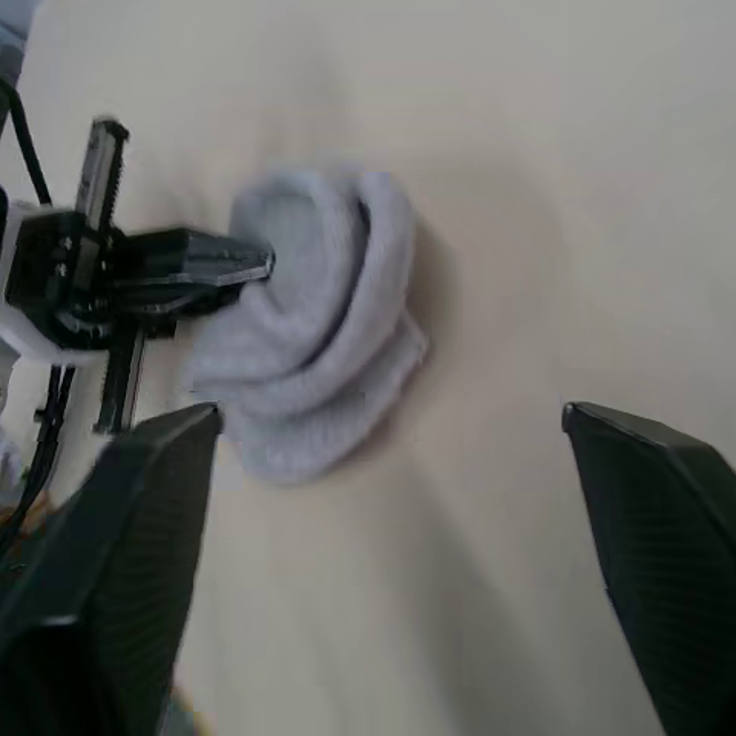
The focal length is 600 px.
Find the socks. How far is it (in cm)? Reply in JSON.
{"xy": [321, 322], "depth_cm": 16.7}
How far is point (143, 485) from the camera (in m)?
0.067
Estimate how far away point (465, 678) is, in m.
0.135
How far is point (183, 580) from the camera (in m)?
0.079
